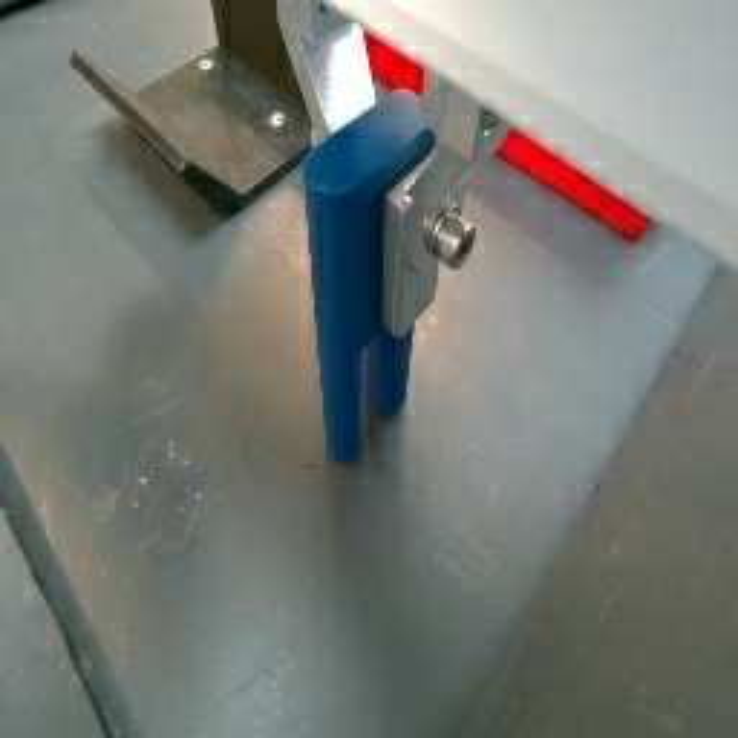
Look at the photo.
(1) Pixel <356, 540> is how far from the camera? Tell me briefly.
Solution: 17.0 cm, roughly.
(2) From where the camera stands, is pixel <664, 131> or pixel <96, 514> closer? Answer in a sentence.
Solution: Pixel <664, 131> is closer.
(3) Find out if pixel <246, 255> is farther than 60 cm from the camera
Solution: no
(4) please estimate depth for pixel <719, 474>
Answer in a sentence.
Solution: The camera is 14.1 cm from pixel <719, 474>.
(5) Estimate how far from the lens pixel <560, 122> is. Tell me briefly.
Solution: Roughly 6.7 cm.
